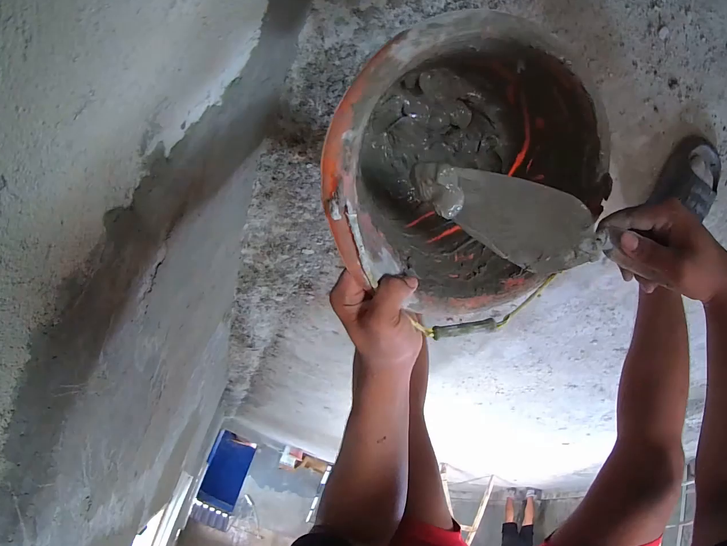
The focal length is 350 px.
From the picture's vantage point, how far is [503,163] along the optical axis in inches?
16.69

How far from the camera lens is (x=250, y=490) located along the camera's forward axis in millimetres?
4190

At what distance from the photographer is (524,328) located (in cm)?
94.7

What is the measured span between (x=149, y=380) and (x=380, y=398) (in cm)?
48.9

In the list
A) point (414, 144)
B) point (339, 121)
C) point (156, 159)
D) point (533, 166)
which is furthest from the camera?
point (414, 144)

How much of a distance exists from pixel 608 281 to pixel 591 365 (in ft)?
1.42

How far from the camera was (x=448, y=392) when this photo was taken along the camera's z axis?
1.45 m

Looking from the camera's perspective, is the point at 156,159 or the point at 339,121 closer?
the point at 339,121

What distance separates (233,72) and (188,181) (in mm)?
145

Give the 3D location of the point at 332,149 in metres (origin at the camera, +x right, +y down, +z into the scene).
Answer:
(-0.024, -0.093, 0.256)

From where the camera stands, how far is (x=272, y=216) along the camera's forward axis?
2.714 feet

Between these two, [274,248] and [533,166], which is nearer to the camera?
[533,166]

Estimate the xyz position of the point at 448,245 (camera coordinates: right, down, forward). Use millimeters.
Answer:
(104, -33, 422)

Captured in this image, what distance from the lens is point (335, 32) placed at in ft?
1.43

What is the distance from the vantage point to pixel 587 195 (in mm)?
315

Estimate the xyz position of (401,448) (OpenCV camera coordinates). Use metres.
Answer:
(0.040, 0.196, 0.357)

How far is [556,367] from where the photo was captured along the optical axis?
1.04 metres

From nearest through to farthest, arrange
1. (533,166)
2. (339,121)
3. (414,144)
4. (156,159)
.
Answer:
(339,121), (156,159), (533,166), (414,144)

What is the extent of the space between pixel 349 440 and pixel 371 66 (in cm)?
35.9

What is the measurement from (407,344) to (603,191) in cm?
25.8

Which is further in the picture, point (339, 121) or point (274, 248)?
point (274, 248)

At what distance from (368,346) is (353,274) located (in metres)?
0.07

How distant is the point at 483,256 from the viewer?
0.40m
